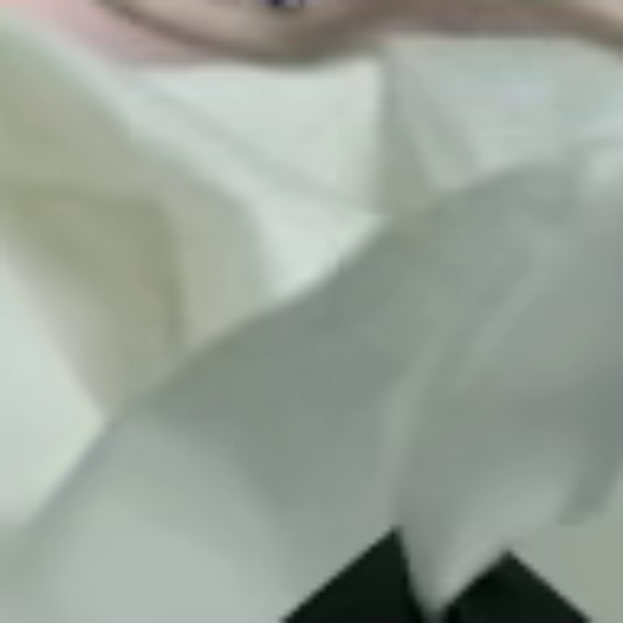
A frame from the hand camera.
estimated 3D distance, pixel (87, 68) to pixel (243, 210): 38mm
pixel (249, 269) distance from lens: 293mm
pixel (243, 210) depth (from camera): 288mm
